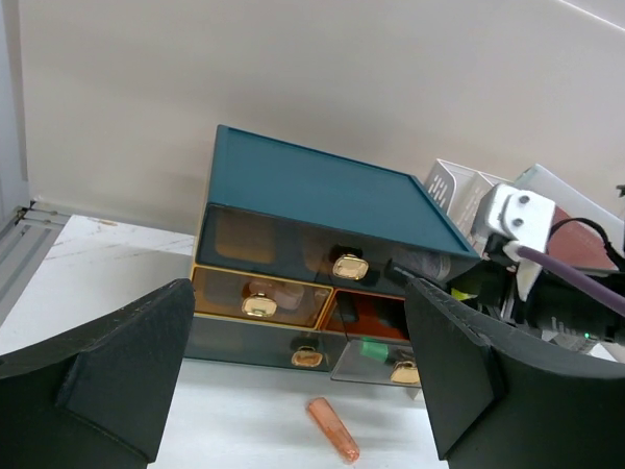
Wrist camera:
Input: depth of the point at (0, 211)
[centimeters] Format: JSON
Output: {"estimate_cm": 74.3}
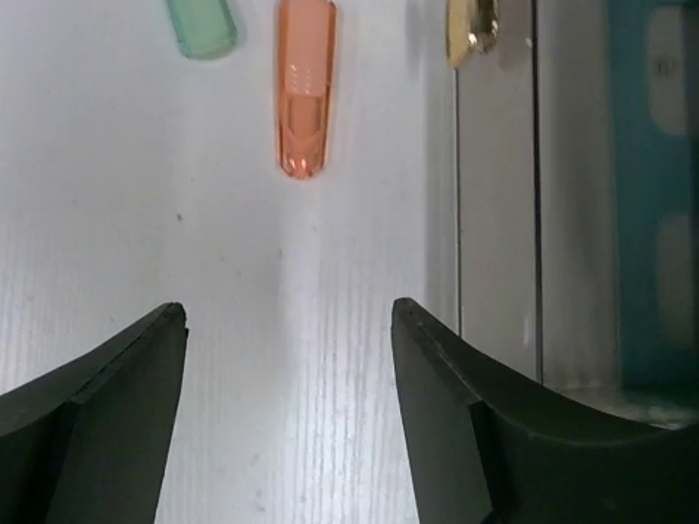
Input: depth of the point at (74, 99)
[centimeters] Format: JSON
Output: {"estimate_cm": 24.8}
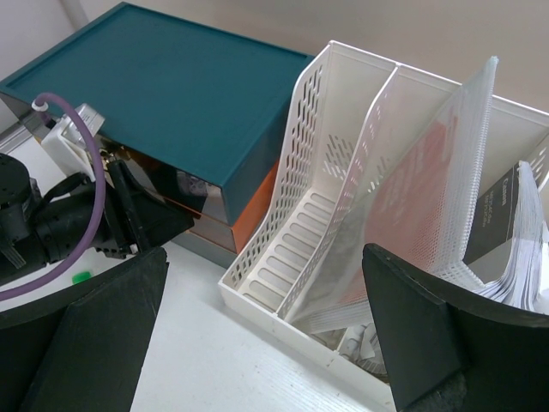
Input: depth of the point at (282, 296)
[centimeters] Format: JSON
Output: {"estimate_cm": 49.2}
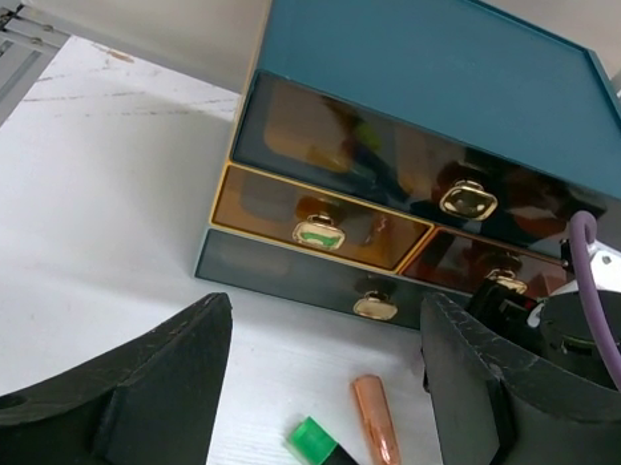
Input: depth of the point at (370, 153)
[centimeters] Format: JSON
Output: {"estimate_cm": 34.3}
